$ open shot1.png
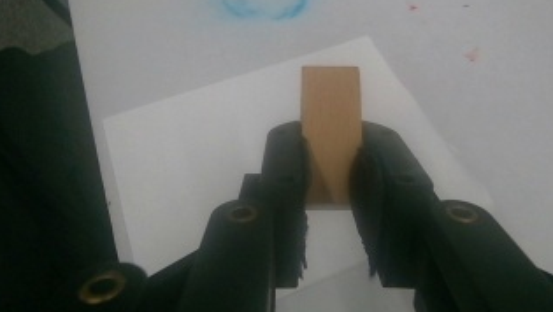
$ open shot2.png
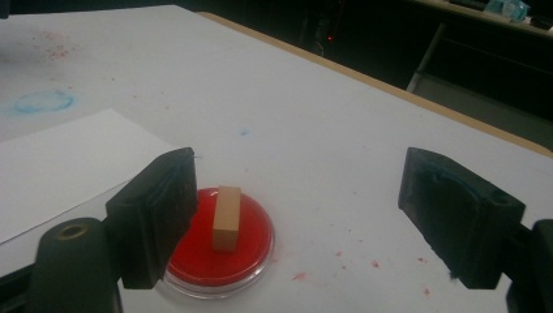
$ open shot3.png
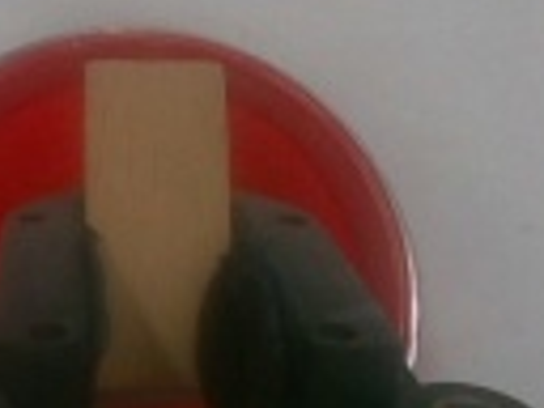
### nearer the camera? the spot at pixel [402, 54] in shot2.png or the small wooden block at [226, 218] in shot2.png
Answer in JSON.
{"value": "small wooden block at [226, 218] in shot2.png"}

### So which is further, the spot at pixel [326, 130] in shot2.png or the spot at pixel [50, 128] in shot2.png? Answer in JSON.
{"value": "spot at pixel [326, 130] in shot2.png"}

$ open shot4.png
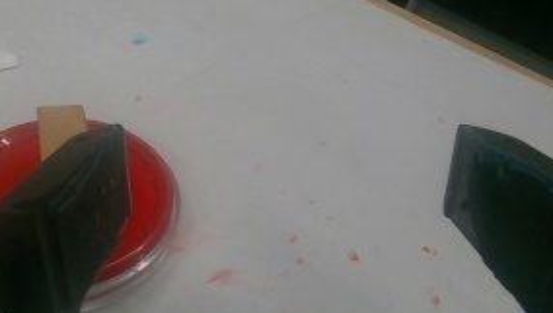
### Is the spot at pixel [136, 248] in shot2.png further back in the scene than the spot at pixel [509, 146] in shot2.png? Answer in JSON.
{"value": false}

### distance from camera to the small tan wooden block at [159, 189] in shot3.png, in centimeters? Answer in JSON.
{"value_cm": 9.6}

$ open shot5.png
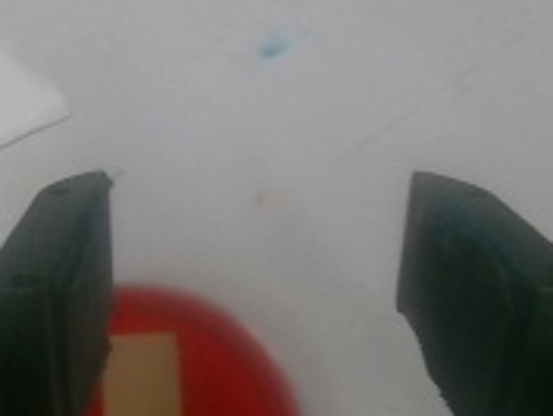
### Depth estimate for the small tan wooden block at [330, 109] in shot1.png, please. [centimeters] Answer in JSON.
{"value_cm": 9.7}

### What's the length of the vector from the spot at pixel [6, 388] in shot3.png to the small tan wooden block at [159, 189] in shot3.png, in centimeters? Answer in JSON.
{"value_cm": 3.0}

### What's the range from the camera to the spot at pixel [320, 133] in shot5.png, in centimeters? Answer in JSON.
{"value_cm": 22.0}

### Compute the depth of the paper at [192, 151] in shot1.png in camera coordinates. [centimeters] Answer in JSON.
{"value_cm": 17.8}

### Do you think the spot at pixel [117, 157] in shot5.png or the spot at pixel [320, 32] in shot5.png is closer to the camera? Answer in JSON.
{"value": "spot at pixel [117, 157] in shot5.png"}

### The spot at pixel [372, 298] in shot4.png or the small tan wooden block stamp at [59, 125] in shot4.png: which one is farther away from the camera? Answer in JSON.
{"value": "spot at pixel [372, 298] in shot4.png"}

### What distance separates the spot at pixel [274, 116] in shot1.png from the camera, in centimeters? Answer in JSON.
{"value_cm": 18.4}

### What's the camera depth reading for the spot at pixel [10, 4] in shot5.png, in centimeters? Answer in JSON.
{"value_cm": 21.5}

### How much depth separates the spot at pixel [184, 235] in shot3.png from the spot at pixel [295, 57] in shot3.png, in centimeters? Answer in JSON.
{"value_cm": 6.7}

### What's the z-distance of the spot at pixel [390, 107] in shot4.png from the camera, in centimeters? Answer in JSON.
{"value_cm": 29.1}

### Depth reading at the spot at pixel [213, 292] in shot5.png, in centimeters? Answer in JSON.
{"value_cm": 18.4}

